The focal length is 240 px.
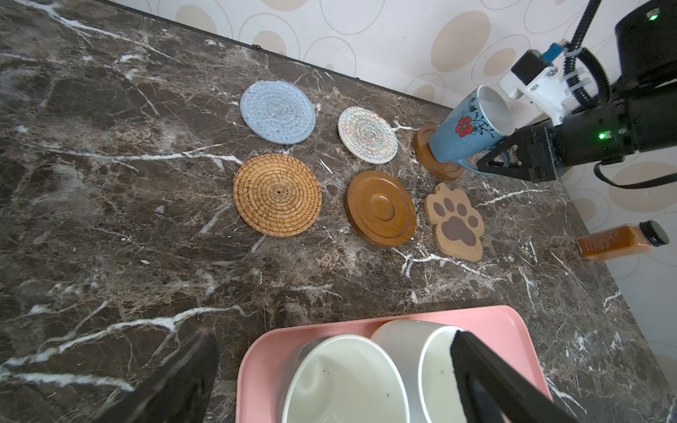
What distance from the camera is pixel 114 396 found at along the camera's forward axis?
178 millimetres

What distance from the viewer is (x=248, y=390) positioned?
0.20m

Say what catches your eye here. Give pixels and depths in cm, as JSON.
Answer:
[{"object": "wooden disc", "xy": [439, 166], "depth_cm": 41.7}, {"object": "light blue cup", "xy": [465, 128], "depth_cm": 35.3}, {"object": "grey cup", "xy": [340, 381], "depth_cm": 21.6}, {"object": "white cup", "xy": [432, 366], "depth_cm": 25.8}]

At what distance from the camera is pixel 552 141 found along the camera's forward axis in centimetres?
28.6

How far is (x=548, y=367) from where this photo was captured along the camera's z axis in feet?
1.12

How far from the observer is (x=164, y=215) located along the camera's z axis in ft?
0.78

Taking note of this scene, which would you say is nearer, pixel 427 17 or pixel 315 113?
pixel 315 113

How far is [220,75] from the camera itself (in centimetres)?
33.3

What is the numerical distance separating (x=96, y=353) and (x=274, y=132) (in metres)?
0.27

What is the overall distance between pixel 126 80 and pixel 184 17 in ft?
0.53

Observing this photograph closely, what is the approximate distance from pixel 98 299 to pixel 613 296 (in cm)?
80.2

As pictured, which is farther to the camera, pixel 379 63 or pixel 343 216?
pixel 379 63

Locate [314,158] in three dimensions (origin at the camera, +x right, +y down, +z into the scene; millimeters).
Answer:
(-31, -71, 337)

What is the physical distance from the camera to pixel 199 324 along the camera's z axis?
0.21 metres

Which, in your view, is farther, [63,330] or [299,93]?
[299,93]

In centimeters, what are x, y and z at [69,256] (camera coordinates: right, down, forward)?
(-22.5, 3.6, 20.1)

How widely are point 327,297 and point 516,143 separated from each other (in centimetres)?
31.0

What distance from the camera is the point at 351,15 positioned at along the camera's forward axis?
39.2cm
